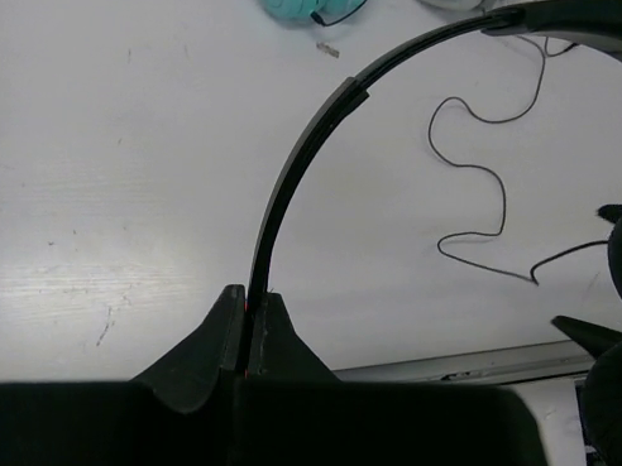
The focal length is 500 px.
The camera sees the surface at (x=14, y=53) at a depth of 52 cm.
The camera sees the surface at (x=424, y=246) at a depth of 61 cm.
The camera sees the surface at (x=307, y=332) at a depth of 55 cm.
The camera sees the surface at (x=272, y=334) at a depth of 10 cm.
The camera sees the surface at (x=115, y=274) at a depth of 50 cm.
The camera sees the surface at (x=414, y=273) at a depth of 60 cm.
